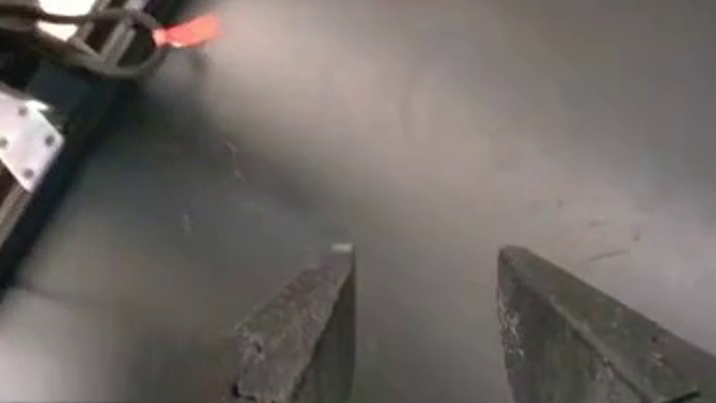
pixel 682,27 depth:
309 millimeters
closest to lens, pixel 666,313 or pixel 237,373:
pixel 237,373
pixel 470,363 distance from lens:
321 millimeters
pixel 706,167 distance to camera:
290 millimeters
